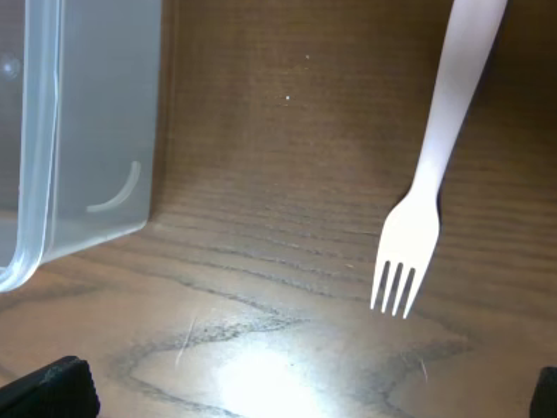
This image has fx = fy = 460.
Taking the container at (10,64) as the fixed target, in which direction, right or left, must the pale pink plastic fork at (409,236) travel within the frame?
left
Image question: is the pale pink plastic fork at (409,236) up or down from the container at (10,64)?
down
